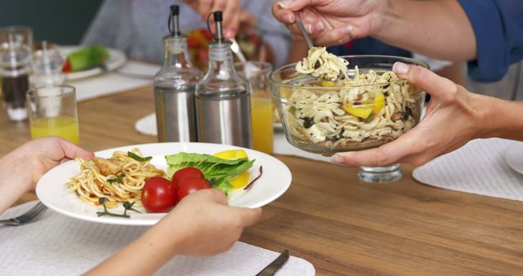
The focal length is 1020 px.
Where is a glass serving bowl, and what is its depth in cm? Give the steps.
Pixel: (346, 106)
Edge pixels: (279, 111), (424, 100)
Size in pixels = sqrt((424 - 279)^2 + (111 - 100)^2) = 145 px
True size ≈ 17.4 cm
Depth = focal length * true size / size in pixels = 1020 * 17.4 / 145 = 122.4 cm
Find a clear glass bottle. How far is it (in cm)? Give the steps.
Pixel: (176, 88)
Edge pixels: (174, 5), (176, 140)
Size in pixels = sqrt((176 - 174)^2 + (140 - 5)^2) = 135 px
True size ≈ 19.1 cm
Depth = focal length * true size / size in pixels = 1020 * 19.1 / 135 = 144.3 cm
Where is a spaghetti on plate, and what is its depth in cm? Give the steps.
Pixel: (113, 178)
Edge pixels: (67, 186), (163, 171)
Size in pixels = sqrt((163 - 67)^2 + (186 - 171)^2) = 97 px
True size ≈ 11.6 cm
Depth = focal length * true size / size in pixels = 1020 * 11.6 / 97 = 122.0 cm
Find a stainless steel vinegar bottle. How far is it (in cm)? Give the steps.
Pixel: (222, 98)
Edge pixels: (216, 11), (227, 144)
Size in pixels = sqrt((227 - 216)^2 + (144 - 11)^2) = 133 px
True size ≈ 18.1 cm
Depth = focal length * true size / size in pixels = 1020 * 18.1 / 133 = 138.8 cm
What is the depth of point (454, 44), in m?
1.718
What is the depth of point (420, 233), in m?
1.210
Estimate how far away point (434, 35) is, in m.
1.711
